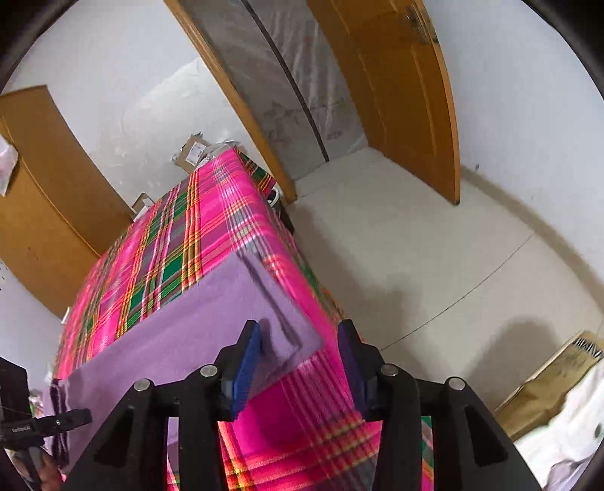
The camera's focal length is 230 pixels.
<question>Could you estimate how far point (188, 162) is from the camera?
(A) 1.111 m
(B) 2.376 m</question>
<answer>(A)</answer>
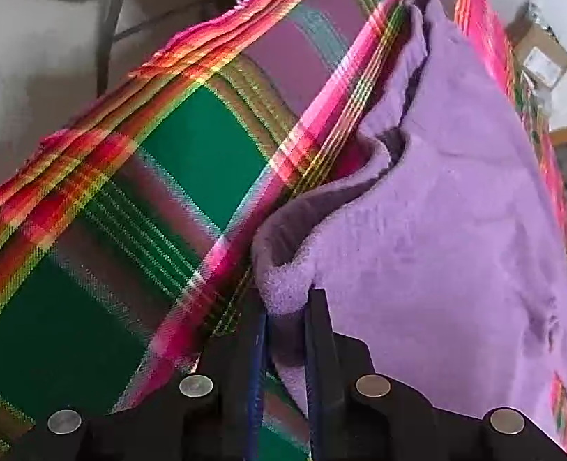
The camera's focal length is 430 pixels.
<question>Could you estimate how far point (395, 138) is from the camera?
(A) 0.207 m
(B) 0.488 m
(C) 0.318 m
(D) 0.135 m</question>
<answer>(A)</answer>
